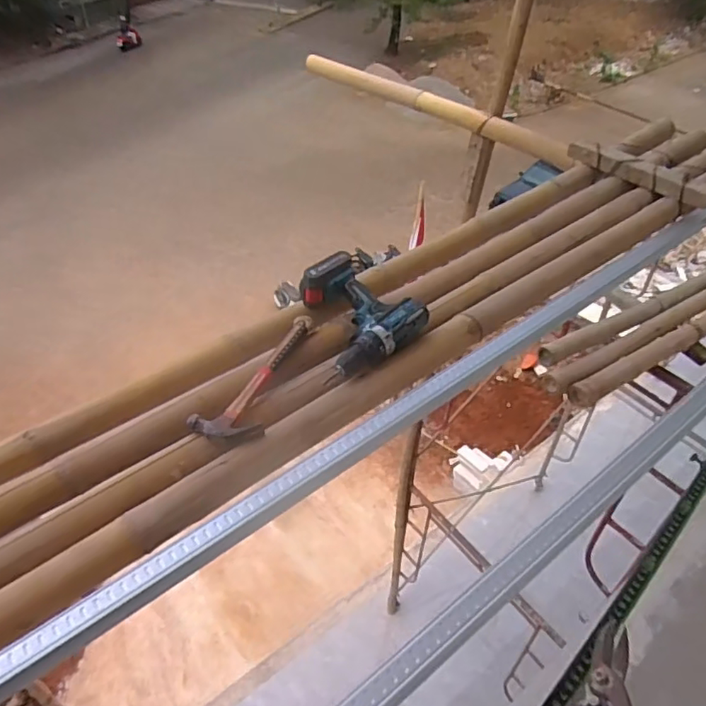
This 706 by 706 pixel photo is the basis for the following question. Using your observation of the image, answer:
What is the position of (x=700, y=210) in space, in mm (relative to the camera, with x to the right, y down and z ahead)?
(800, -328, 1295)

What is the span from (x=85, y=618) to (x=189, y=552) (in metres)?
0.130

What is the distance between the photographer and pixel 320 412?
84.3cm

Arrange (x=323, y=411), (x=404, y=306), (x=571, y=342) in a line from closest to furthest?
1. (x=323, y=411)
2. (x=404, y=306)
3. (x=571, y=342)

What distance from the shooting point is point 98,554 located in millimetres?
709

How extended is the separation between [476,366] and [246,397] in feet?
1.271

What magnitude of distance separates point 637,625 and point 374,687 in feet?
3.790

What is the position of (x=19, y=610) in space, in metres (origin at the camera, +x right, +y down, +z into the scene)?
(-0.395, 0.305, 0.667)

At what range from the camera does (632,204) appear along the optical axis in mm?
1370

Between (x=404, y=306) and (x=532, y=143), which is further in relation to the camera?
(x=532, y=143)

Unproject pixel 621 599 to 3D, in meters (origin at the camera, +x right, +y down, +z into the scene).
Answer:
(0.256, 0.235, 0.536)

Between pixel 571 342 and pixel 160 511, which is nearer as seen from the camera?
pixel 160 511

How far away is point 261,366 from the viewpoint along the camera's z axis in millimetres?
897

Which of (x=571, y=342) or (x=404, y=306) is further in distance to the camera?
(x=571, y=342)

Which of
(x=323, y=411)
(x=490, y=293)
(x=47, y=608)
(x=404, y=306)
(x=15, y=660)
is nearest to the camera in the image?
(x=15, y=660)

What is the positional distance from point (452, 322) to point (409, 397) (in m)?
0.187

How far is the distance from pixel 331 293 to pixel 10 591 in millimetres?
624

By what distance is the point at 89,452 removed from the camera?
788mm

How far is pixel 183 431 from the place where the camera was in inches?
33.53

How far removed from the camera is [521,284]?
1.086 m

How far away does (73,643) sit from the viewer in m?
0.643

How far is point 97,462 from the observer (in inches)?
31.17

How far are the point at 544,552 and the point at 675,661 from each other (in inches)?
39.40
